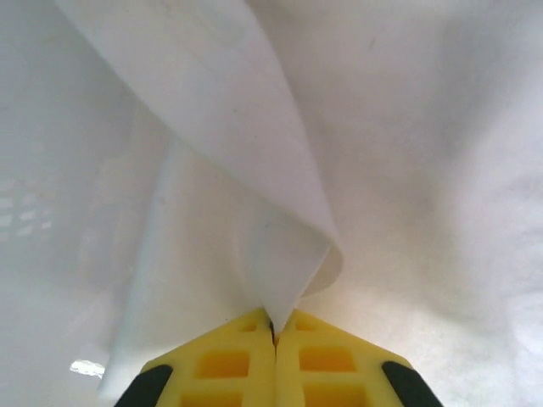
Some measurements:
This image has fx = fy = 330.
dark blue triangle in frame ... false
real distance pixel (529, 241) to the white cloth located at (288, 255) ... 6.6 cm
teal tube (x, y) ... no teal tube visible
